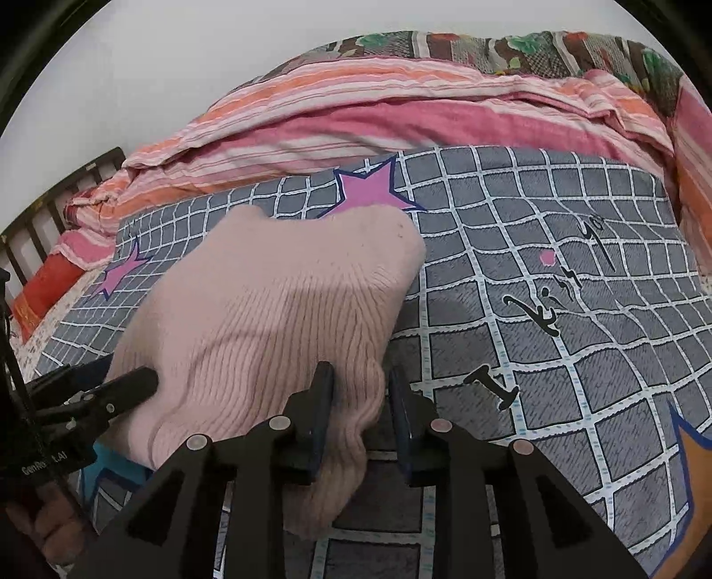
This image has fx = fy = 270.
[INFO] nearest to cam (the spot at (259,163)|the spot at (569,280)): the spot at (569,280)
[INFO] distant one of the spot at (234,269), the spot at (288,198): the spot at (288,198)
[INFO] the spot at (274,419) z-depth: 79 millimetres
[INFO] sensor-to-spot at (363,92) distance: 272 millimetres
[INFO] spatial distance the spot at (234,269) to the spot at (274,419): 146 millimetres
